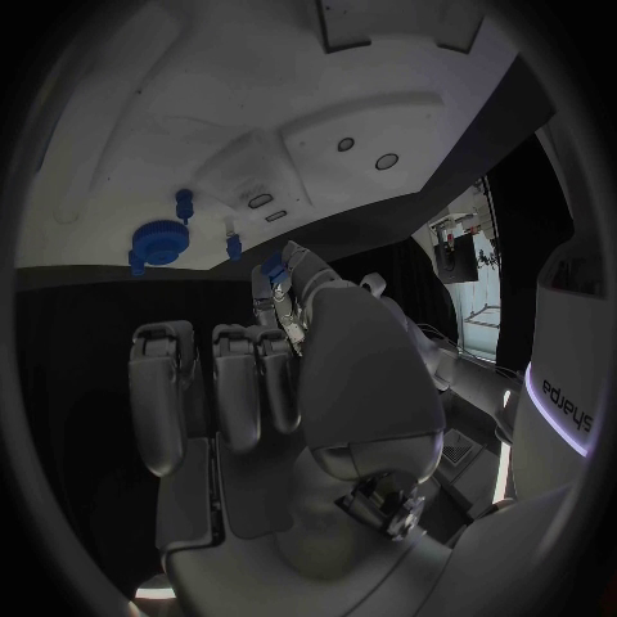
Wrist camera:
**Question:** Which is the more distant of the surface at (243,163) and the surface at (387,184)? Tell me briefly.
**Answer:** Farther: the surface at (387,184)

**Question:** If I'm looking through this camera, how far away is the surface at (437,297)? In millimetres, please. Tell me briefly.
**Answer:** Roughly 1193 mm.

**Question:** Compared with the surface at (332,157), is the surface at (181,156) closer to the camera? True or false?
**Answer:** true

